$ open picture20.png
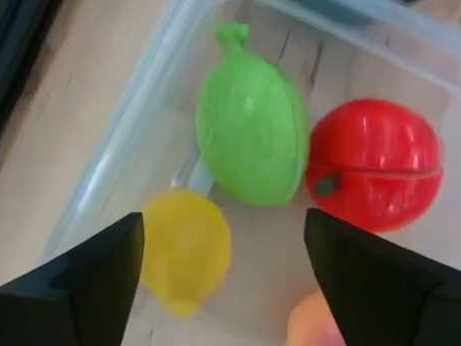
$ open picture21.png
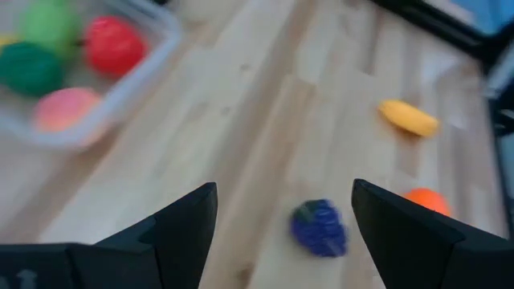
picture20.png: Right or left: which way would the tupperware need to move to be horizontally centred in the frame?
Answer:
Left
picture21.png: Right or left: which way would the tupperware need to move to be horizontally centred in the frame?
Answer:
Right
